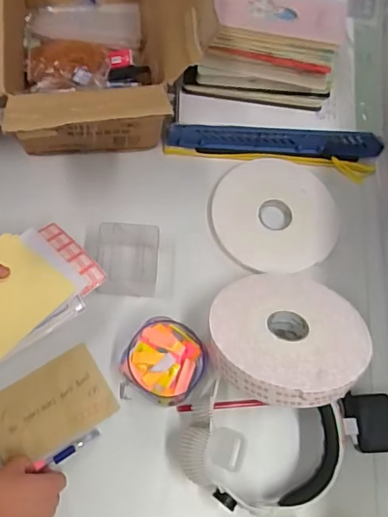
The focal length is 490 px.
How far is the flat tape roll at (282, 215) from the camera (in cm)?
71.3
